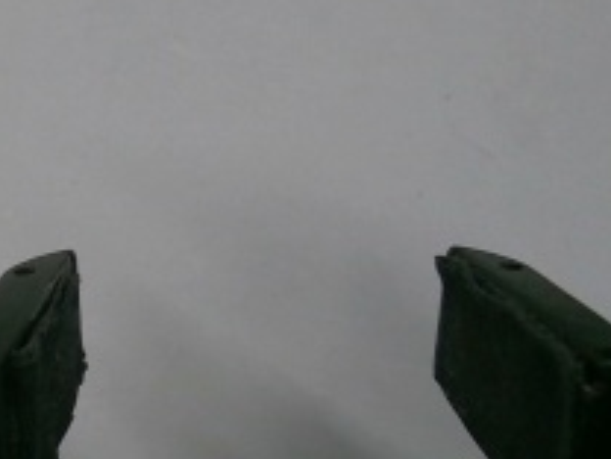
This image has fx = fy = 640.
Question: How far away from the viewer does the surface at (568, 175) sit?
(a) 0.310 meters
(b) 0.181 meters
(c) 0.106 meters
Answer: b

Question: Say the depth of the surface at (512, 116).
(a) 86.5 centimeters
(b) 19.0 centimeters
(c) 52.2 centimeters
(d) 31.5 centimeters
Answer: b

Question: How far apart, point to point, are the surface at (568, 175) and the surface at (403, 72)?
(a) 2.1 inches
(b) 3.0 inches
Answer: a

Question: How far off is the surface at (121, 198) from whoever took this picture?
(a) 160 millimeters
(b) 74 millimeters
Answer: a

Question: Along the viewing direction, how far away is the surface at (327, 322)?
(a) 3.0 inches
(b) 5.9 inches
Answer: b

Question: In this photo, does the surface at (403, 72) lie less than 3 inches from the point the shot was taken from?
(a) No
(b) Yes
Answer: a

